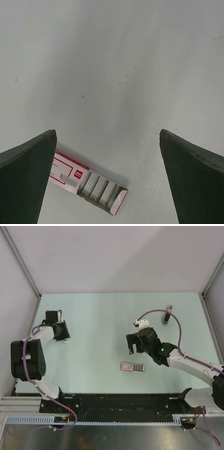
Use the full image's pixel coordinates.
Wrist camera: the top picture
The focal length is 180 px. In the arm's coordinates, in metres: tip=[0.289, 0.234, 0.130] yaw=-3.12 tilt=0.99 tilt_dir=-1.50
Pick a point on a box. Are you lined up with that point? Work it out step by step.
Box: at (90, 183)
Spot straight below the gripper: (115, 132)
Offset right in the picture ≈ -0.034 m
Offset up in the picture ≈ -0.068 m
Picture right, in the arm's axes = (cos(yaw), sin(yaw)) = (cos(-3.12), sin(-3.12)) = (-1.000, -0.022)
Picture up, in the arm's axes = (-sin(yaw), cos(yaw)) = (0.022, -1.000)
Move = offset right × picture right + offset up × picture up = -0.034 × (-1.000, -0.022) + (-0.068) × (0.022, -1.000) = (0.033, 0.069) m
Goal = tip + move = (0.289, 0.234) + (0.033, 0.069) = (0.322, 0.303) m
Length of the move = √(0.033² + 0.069²) = 0.076 m
Lined up (within 0.02 m)? 0.076 ≥ 0.02, so no
